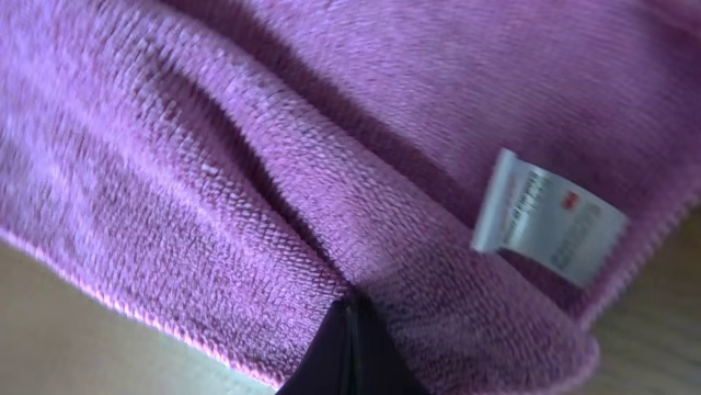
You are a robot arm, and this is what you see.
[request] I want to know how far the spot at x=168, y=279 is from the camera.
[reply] 10.6 cm
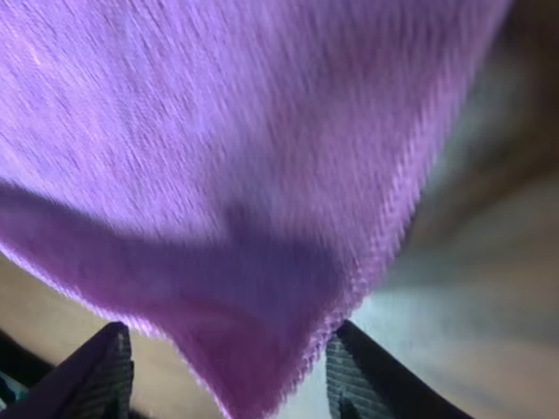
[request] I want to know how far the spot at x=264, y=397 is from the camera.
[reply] 9.8 cm
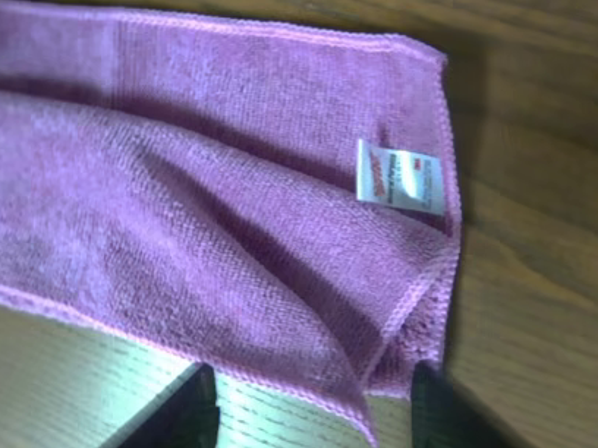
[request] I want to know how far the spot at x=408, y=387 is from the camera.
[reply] 17.1 cm
